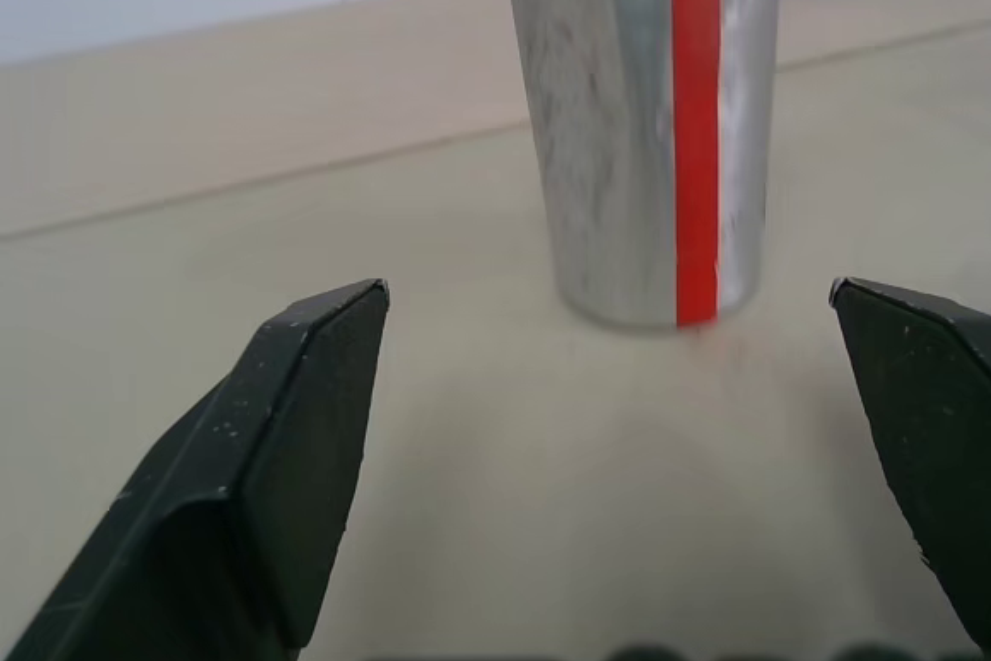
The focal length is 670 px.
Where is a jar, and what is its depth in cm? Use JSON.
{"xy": [646, 87], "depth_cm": 13.0}
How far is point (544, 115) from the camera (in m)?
0.150
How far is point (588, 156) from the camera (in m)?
0.144
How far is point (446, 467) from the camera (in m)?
0.126
